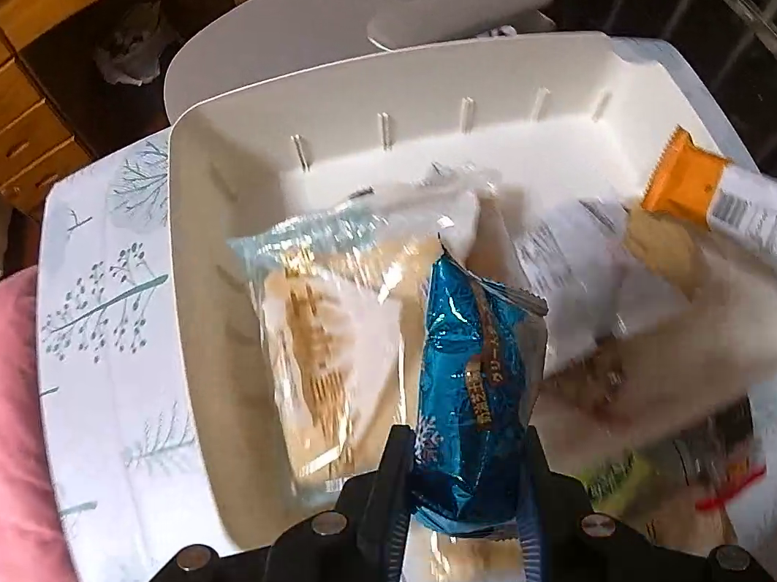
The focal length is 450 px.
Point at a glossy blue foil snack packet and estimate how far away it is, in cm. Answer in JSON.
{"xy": [477, 388], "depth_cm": 9.7}
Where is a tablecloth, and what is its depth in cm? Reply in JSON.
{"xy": [101, 285], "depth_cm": 26.0}
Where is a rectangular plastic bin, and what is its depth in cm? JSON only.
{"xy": [386, 96], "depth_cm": 25.6}
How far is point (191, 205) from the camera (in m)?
0.21
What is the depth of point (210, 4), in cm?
94.4
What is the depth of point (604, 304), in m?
0.21
